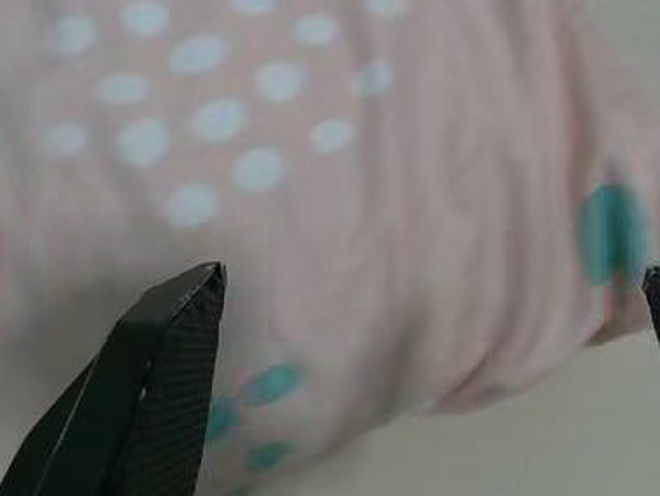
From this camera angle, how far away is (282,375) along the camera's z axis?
221 mm

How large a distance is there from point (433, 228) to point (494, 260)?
0.077 feet

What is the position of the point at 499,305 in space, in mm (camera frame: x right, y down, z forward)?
(56, 18, 229)

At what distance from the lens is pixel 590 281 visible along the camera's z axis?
23.3cm

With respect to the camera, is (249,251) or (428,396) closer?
(249,251)

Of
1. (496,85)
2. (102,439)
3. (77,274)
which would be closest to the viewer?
(102,439)

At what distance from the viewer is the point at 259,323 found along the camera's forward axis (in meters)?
0.213

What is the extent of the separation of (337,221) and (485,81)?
0.221ft

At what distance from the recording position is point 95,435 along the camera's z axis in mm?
75

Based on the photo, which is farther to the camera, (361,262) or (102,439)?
(361,262)

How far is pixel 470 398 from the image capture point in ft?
0.836

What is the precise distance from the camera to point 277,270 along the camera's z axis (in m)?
0.211

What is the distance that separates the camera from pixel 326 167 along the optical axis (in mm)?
211

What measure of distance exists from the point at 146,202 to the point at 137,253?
0.014 m

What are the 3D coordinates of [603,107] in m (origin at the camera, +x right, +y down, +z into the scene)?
(0.092, -0.047, 0.227)

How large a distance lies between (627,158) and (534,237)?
0.133 feet

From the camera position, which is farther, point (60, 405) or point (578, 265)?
point (578, 265)

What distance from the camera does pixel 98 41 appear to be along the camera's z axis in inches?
8.00

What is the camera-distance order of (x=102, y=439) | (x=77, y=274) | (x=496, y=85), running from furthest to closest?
(x=496, y=85), (x=77, y=274), (x=102, y=439)

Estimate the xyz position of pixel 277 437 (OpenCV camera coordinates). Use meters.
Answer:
(-0.016, 0.059, 0.230)

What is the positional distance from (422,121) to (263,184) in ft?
0.177

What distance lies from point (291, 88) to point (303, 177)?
0.089 ft

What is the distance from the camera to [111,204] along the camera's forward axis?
19.8 centimetres
